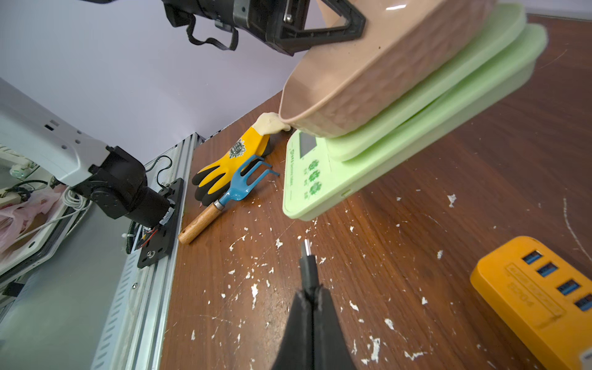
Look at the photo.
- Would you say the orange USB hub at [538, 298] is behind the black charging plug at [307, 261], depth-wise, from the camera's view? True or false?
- true
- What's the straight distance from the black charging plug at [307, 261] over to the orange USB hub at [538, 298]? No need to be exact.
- 16 centimeters
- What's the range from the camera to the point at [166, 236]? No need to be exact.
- 40 centimeters
